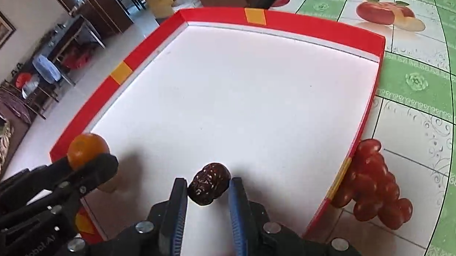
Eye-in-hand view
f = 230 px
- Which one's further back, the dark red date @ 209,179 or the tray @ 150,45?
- The tray.
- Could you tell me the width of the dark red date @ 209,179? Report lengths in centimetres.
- 1.8 centimetres.
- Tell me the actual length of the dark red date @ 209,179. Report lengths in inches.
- 1.1 inches.
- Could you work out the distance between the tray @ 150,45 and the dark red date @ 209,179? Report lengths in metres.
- 0.218 metres.
